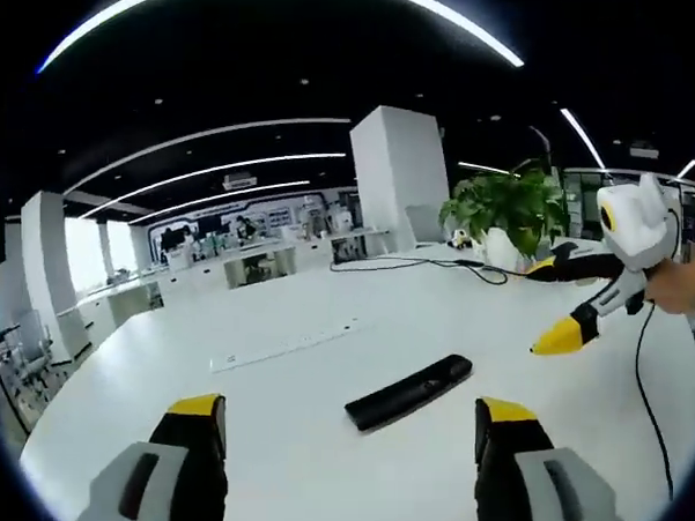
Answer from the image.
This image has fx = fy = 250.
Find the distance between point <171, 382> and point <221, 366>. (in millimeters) Approx. 93 millimeters.
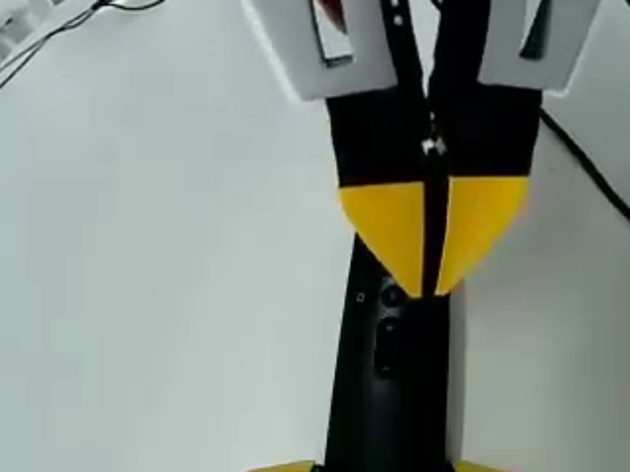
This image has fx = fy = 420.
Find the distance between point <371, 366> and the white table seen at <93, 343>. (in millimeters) Approx. 145 millimeters.
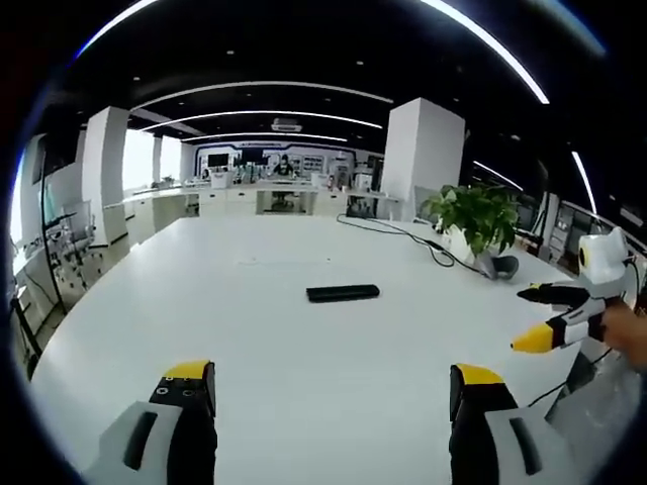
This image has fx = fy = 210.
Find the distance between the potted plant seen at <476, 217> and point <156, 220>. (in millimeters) Approx. 3304 millimeters.
